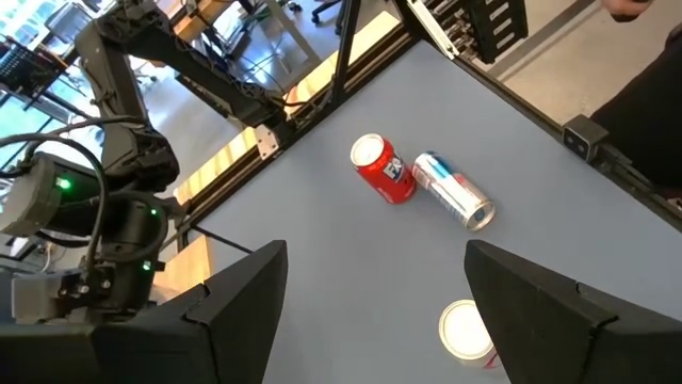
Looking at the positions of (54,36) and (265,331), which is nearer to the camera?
(265,331)

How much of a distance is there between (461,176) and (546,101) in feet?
4.157

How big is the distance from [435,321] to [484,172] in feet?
0.769

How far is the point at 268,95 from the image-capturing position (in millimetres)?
736

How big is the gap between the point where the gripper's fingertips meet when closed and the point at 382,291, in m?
0.440

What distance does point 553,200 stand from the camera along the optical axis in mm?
456

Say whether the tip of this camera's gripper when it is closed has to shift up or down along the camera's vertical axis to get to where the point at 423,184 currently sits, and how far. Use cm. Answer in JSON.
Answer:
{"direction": "up", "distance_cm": 3.6}

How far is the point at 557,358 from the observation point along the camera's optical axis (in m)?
0.067

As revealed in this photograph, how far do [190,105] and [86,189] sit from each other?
3.648m

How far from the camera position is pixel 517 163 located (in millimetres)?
507

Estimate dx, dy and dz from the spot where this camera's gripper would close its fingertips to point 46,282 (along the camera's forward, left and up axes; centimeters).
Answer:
(18.1, 26.4, -5.5)

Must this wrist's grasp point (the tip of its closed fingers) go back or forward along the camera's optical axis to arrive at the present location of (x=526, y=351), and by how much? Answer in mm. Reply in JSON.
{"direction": "back", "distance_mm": 33}

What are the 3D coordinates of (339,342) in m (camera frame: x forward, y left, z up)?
(0.527, 0.008, -0.227)

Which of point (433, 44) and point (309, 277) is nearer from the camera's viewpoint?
point (309, 277)

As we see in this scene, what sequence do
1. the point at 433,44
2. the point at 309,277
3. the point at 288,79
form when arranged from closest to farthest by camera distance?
the point at 309,277, the point at 433,44, the point at 288,79

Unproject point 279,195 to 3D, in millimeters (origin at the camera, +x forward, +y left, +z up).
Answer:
(764, 143, -2)

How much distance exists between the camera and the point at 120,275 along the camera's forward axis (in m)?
0.328

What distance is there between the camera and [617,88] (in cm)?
135.0

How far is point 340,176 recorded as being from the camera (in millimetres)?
690

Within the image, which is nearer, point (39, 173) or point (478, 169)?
point (39, 173)

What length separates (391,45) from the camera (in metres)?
0.769

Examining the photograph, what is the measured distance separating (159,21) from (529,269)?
0.594 m

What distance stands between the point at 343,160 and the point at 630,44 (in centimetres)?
148.1

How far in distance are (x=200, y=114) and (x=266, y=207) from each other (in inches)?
116.16

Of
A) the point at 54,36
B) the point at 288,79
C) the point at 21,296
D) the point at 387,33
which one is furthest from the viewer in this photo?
the point at 54,36

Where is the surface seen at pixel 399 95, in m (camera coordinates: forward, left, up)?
(0.707, -0.112, 0.204)

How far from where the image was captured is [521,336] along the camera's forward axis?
0.255ft
